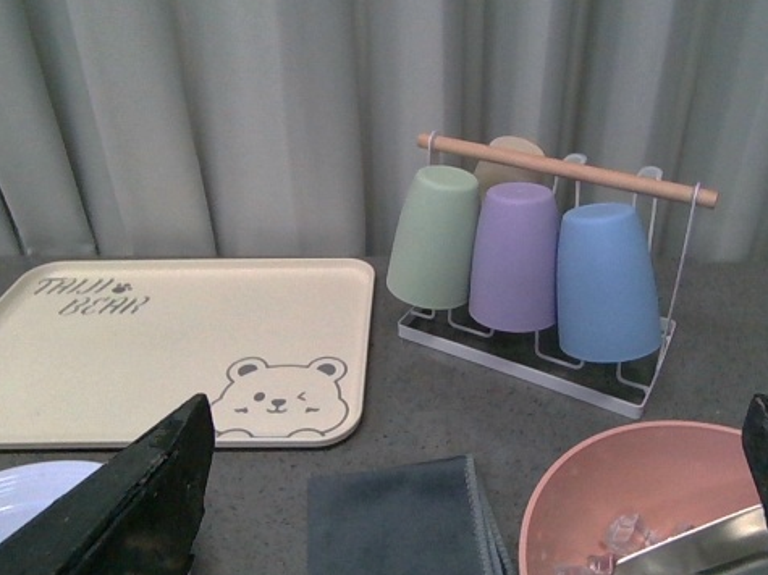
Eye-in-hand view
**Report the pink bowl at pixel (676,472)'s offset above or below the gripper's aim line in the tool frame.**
down 9.1 inches

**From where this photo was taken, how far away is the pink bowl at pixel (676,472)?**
~15.2 inches

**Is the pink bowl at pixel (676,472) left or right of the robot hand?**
right

